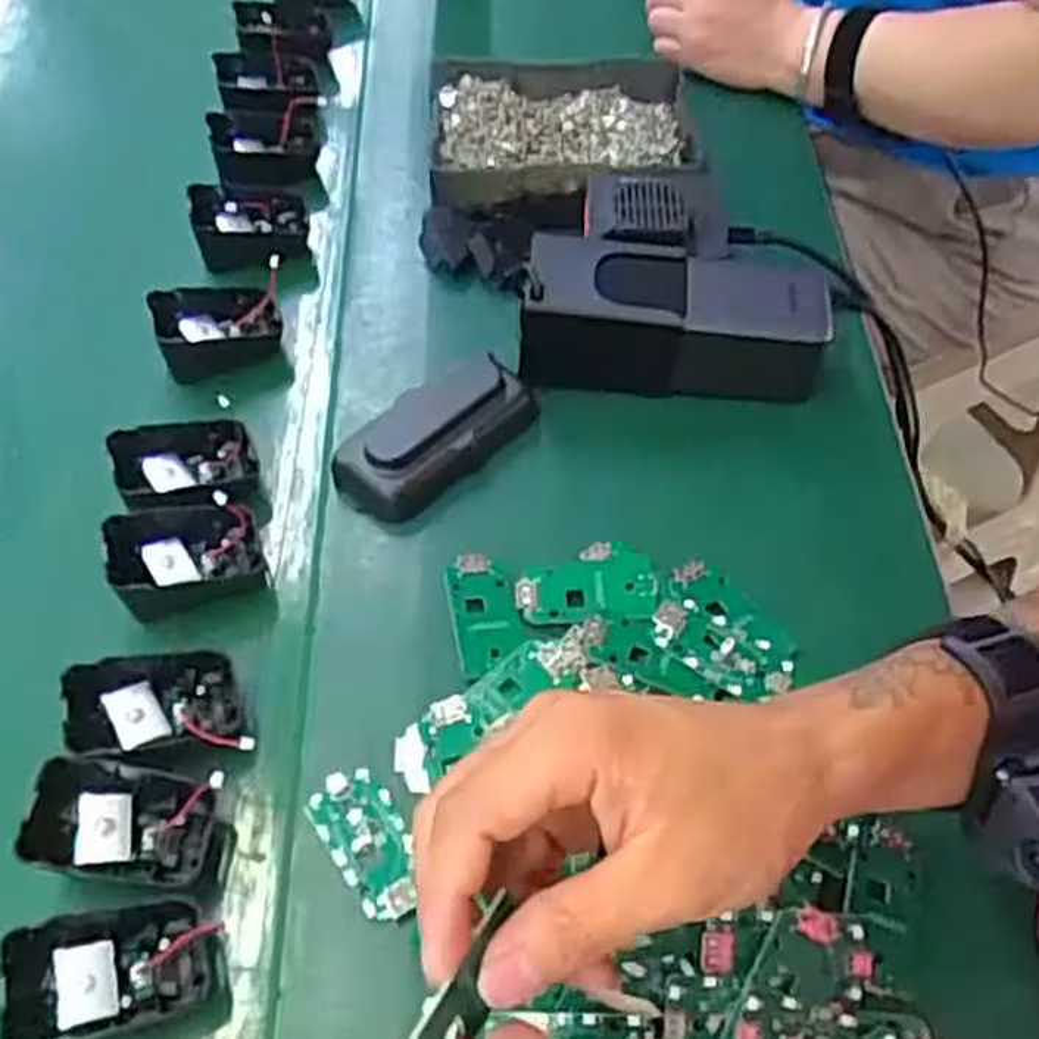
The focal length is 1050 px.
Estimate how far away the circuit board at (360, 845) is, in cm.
42.1
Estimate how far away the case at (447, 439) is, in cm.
53.1
